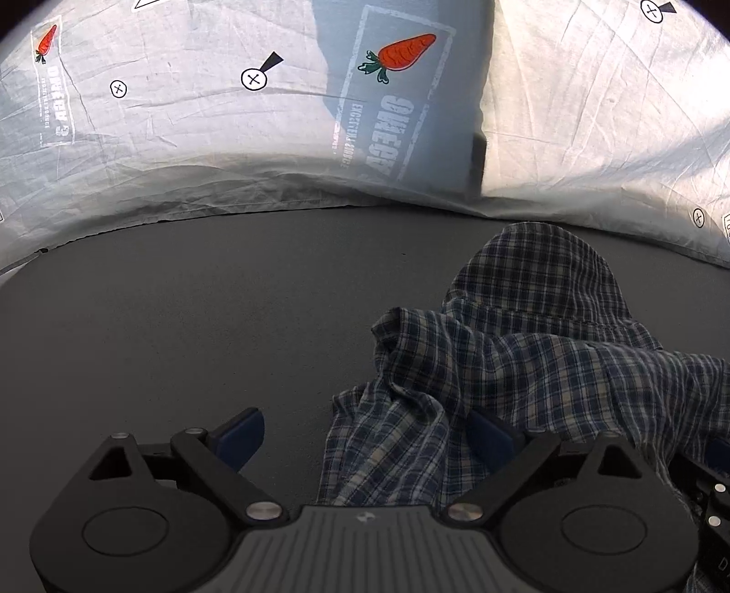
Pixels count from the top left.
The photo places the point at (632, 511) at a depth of 47 mm.
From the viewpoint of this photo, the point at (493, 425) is 118 mm away.
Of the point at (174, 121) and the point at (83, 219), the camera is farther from the point at (83, 219).
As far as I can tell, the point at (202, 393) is 198 mm from the camera.
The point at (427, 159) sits 306 mm from the camera.
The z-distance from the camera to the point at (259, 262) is 284 mm.
